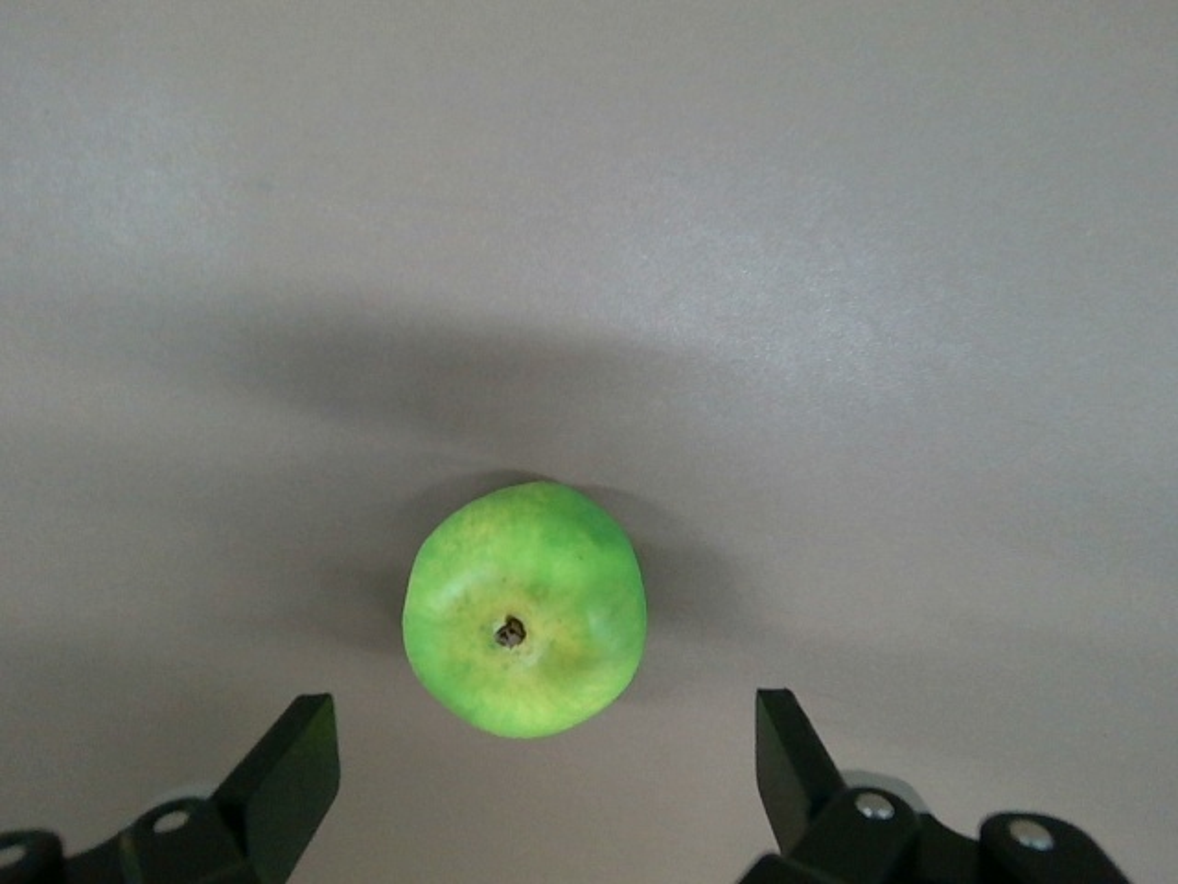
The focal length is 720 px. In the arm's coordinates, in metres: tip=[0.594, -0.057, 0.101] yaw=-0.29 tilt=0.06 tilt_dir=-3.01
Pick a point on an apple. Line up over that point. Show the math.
Apple: at (525, 599)
Going straight down, the gripper lands at: (559, 644)
Error right in the image ~ -0.009 m
Error up in the image ~ 0.012 m
Image right, in the arm's axes = (cos(yaw), sin(yaw)) = (cos(-0.29), sin(-0.29)) = (0.958, -0.286)
Image up, in the arm's axes = (-sin(yaw), cos(yaw)) = (0.286, 0.958)
Move = error right * image right + error up * image up = -0.009 * (0.958, -0.286) + 0.012 * (0.286, 0.958) = (-0.005, 0.014) m
New position = tip + move = (0.594, -0.057) + (-0.005, 0.014) = (0.589, -0.043) m
Length of the move = sqrt((-0.005)**2 + 0.014**2) = 0.015 m
Lined up before moving (within 0.02 m)? 0.015 < 0.02, so yes
